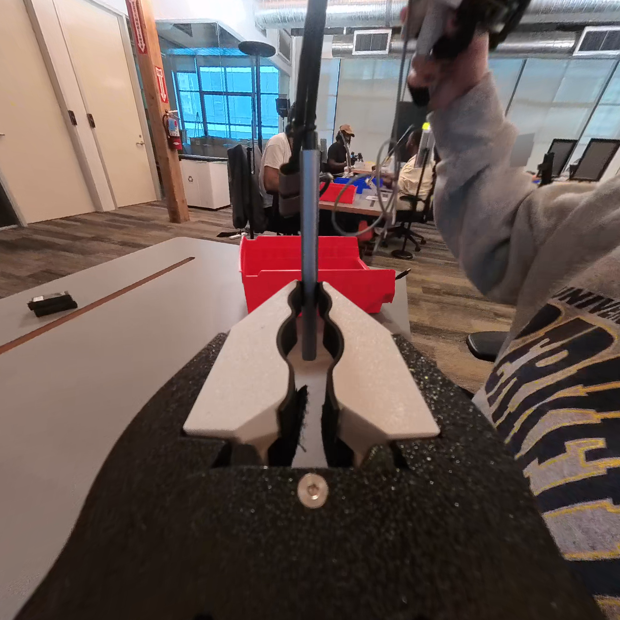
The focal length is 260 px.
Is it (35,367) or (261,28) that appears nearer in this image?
(35,367)

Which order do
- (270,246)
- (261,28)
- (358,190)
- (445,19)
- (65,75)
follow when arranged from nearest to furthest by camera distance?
(445,19)
(270,246)
(358,190)
(65,75)
(261,28)

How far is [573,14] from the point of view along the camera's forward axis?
3.42 metres

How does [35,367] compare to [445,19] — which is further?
[35,367]

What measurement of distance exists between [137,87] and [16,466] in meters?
5.65

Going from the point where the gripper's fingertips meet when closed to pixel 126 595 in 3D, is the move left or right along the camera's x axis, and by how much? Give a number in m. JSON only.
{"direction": "left", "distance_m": 0.027}

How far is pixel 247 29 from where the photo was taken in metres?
4.12

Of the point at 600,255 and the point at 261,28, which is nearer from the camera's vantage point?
the point at 600,255

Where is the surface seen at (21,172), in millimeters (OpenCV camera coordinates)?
(-3250, -1551, 2930)

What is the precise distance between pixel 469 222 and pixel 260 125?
3.72 metres

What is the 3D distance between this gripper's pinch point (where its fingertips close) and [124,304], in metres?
0.51

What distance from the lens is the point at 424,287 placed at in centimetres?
232.8

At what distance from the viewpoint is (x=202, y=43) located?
439.8cm

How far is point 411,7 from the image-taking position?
27.9 cm

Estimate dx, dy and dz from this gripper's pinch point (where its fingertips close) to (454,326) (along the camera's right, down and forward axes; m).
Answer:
(1.007, 0.131, 1.665)

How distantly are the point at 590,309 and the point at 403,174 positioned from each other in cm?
302.8

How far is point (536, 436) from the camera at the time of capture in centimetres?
21.5

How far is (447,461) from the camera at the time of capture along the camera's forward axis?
0.06 m

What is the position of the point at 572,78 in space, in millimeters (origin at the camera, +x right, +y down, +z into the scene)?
(4556, -4023, 4522)

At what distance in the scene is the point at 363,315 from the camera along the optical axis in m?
0.11

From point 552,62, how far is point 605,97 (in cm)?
107.1

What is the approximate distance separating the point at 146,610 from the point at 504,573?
5.4 centimetres

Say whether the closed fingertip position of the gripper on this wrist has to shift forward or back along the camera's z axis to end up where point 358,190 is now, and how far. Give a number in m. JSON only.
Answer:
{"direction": "forward", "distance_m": 2.236}

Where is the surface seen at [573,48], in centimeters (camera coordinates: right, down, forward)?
(432.6, -429.5, 427.9)

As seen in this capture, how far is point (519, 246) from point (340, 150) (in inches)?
156.35

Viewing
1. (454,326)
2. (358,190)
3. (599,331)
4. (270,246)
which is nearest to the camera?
(599,331)

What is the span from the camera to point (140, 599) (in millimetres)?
38
